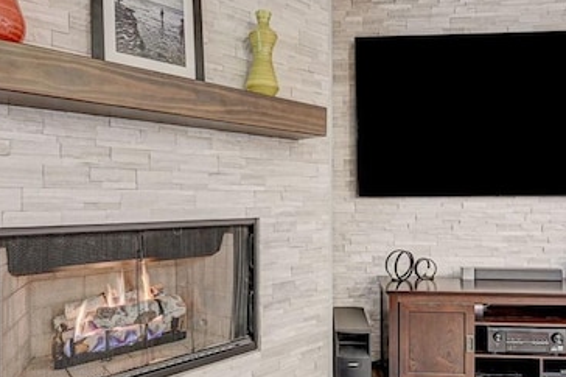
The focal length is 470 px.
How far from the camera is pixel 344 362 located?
2477 mm

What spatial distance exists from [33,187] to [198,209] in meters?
0.60

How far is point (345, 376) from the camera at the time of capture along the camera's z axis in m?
2.46

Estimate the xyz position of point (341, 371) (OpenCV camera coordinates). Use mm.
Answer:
(317, 989, 2472)

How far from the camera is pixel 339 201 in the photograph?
10.3 feet

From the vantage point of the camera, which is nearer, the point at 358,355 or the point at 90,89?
the point at 90,89

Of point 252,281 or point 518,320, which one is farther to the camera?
point 518,320

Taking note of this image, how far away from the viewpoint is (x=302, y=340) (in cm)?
223

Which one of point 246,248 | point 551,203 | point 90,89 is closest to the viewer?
point 90,89

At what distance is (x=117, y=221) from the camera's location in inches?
63.9

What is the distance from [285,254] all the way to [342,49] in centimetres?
161

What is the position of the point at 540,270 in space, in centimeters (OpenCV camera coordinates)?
(156, 50, 275)

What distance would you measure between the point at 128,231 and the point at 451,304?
1.76 metres

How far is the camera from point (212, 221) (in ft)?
6.23

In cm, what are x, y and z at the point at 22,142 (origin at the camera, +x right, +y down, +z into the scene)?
(-78, -13, 142)

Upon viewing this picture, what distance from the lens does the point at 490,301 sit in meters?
2.49

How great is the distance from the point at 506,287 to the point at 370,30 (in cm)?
183

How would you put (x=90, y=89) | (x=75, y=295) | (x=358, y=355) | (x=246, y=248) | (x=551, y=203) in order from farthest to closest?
(x=551, y=203)
(x=358, y=355)
(x=246, y=248)
(x=75, y=295)
(x=90, y=89)

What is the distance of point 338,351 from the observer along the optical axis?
8.37ft

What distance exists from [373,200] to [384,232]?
0.23 metres

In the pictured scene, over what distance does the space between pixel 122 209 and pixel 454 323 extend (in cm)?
185

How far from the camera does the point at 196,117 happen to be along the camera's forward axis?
1.65 meters

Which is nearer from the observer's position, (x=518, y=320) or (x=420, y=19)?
(x=518, y=320)
